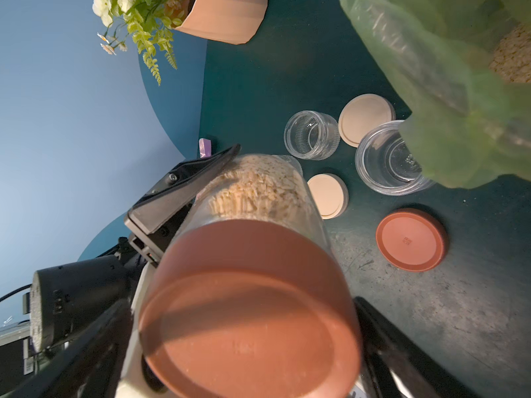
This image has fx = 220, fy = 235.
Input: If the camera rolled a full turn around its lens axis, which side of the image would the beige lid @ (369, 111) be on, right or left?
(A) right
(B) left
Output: A
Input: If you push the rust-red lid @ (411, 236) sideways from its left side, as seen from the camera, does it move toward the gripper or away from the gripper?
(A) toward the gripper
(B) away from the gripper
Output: B
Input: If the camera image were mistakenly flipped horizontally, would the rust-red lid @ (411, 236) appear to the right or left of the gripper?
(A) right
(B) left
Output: B
